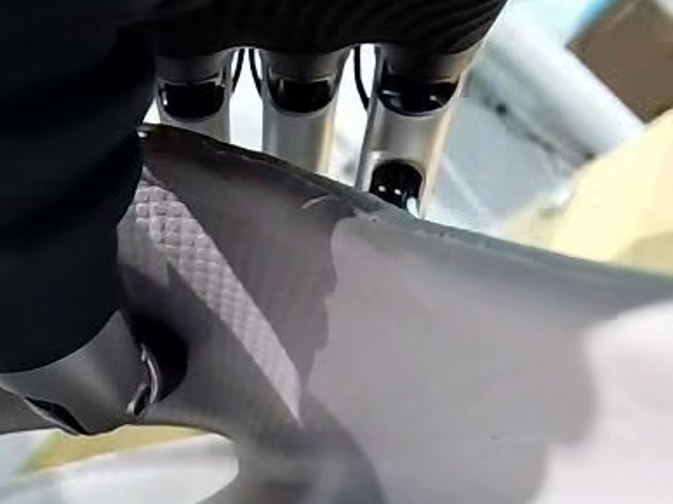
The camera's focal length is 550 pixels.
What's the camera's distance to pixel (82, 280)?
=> 69 mm.
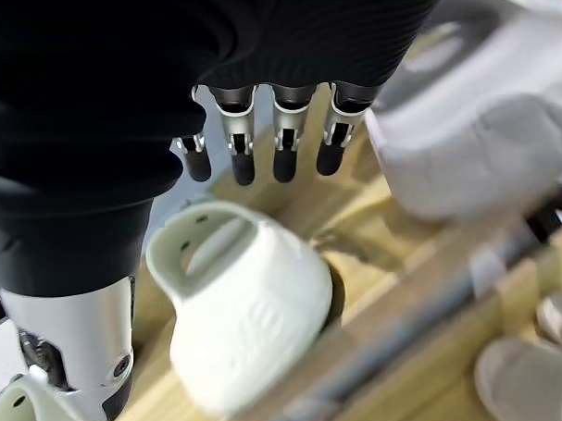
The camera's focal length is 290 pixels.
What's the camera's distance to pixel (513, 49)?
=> 182 mm.
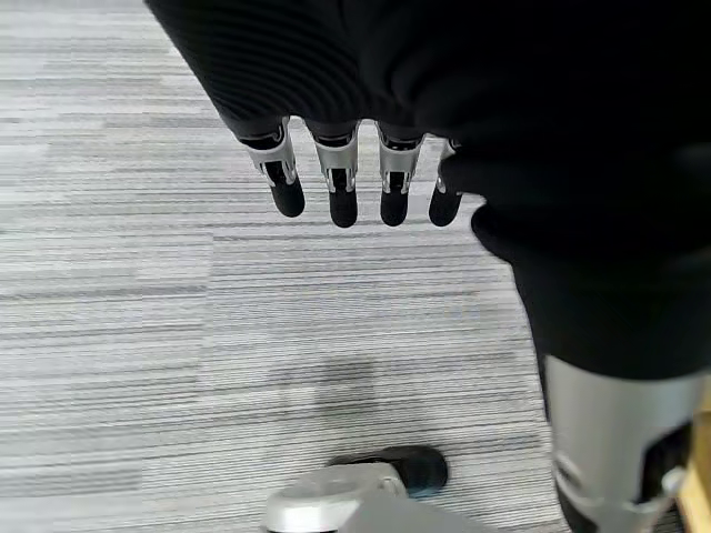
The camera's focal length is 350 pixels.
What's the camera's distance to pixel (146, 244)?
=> 622 mm.
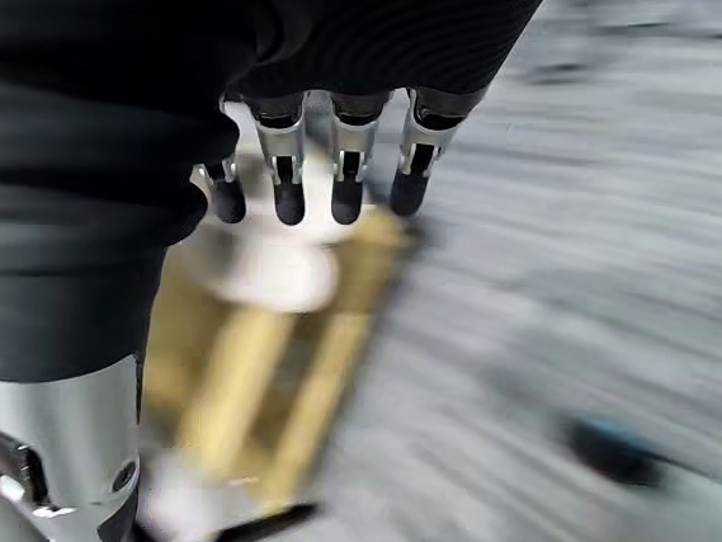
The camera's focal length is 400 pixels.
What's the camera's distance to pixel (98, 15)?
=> 41 mm.
